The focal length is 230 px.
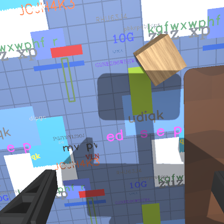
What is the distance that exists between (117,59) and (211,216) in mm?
234

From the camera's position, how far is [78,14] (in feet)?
0.73

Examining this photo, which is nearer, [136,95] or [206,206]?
[136,95]

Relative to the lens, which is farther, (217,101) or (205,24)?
(217,101)

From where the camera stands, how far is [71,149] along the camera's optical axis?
0.888 feet

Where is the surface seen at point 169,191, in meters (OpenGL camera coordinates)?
(0.072, -0.098, -0.289)

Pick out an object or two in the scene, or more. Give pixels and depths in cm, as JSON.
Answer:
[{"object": "cube", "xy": [160, 59], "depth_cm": 20.4}]

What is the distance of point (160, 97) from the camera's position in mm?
249

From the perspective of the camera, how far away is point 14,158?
0.903 ft

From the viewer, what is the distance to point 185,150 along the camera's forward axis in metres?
0.27

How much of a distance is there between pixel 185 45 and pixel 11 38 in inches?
6.89

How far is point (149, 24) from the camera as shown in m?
0.23

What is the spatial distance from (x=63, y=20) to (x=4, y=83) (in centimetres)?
9.1

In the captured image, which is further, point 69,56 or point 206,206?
point 206,206

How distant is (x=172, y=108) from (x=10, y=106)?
17.7 cm

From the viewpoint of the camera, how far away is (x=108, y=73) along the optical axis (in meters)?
0.24

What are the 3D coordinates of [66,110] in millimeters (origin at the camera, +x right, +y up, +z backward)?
(-50, 2, -255)

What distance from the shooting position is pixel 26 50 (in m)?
0.23
